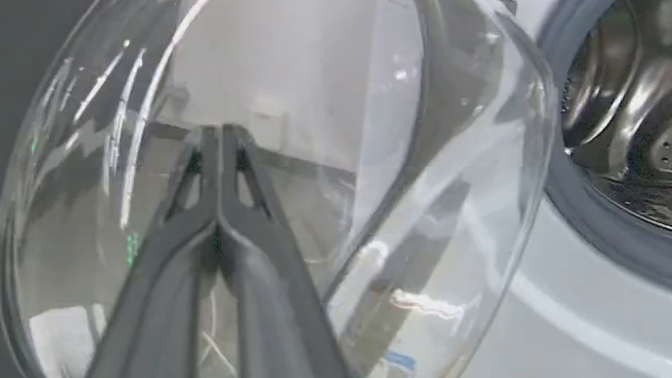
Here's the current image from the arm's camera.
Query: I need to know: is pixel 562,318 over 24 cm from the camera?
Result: Yes.
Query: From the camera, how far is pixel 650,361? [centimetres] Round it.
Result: Estimated at 55 cm.
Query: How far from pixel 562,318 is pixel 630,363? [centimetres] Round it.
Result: The distance is about 7 cm.
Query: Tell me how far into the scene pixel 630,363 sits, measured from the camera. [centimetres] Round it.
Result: The depth is 56 cm.
